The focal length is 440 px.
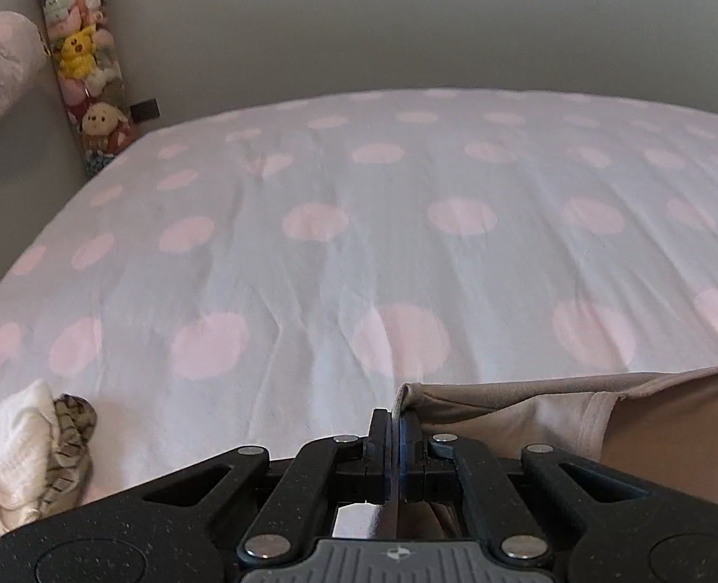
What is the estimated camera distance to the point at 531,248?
0.38 meters

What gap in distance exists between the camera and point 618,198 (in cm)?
44.4

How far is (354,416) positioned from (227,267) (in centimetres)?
21.0

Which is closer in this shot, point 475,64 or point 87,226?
point 87,226

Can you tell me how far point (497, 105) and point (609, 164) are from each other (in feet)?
0.92

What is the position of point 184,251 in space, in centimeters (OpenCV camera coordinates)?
(-18.5, -4.3, 43.6)

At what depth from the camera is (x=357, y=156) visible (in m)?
0.57

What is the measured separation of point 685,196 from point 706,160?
0.20 m

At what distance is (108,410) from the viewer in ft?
0.94

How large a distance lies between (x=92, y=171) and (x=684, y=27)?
2539 millimetres

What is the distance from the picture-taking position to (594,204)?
43.5 centimetres

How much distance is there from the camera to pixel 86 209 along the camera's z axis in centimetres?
60.0

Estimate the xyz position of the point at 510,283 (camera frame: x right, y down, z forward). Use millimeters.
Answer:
(124, -7, 344)

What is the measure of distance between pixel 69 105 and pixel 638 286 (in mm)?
1935

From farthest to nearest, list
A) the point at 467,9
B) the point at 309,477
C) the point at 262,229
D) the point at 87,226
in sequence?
the point at 467,9 > the point at 87,226 > the point at 262,229 > the point at 309,477

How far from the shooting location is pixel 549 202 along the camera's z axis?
0.44m

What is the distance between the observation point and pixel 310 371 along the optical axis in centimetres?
29.7

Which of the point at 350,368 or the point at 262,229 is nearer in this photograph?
the point at 350,368

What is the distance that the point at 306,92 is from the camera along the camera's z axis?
1558mm

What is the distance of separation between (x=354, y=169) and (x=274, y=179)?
0.334 feet

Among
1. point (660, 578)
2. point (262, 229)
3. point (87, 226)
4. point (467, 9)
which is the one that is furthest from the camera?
point (467, 9)

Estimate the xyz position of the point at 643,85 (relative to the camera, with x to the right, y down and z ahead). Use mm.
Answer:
(1140, -873, 1367)

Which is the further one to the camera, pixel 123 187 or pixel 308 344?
pixel 123 187
